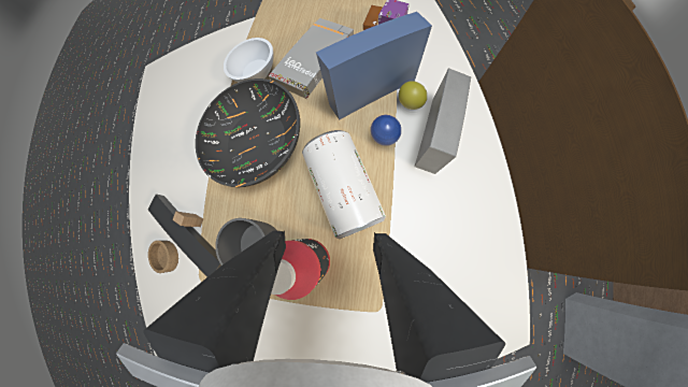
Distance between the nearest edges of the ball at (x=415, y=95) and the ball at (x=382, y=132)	28 millimeters
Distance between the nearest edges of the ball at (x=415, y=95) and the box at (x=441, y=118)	11 millimeters
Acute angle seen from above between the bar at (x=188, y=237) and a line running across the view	35 deg
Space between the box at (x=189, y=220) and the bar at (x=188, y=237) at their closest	6 millimeters
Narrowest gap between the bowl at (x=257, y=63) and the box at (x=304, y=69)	6 millimeters
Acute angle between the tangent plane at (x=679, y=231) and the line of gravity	0 deg
